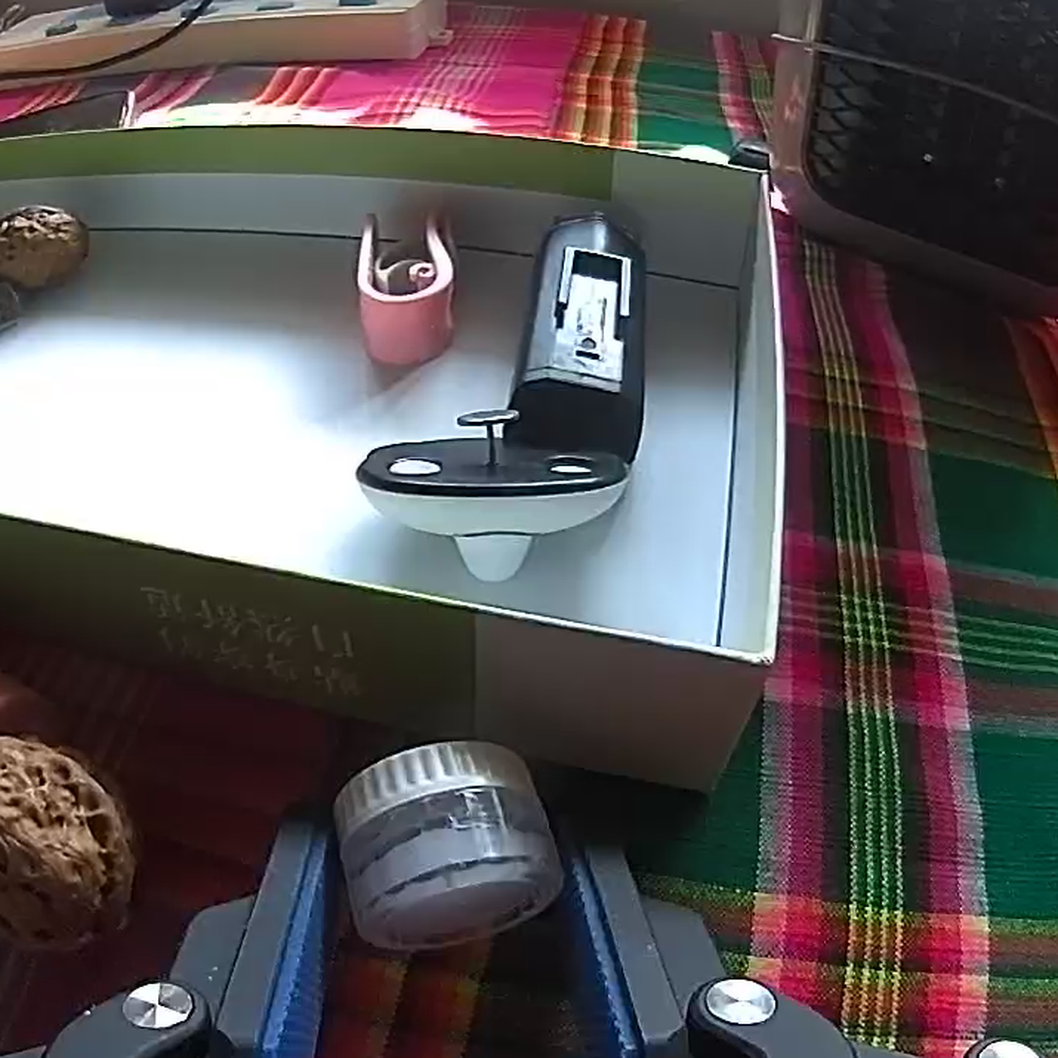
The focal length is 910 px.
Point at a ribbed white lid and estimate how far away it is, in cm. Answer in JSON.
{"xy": [413, 774], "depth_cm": 10.9}
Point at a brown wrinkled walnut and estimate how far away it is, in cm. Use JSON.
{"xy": [43, 848], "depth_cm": 10.5}
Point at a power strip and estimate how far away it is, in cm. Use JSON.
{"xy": [355, 19], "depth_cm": 34.9}
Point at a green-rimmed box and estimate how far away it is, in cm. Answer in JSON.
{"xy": [175, 420], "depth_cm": 19.3}
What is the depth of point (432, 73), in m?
0.348
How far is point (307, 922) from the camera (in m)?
0.095
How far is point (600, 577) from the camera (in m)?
0.159
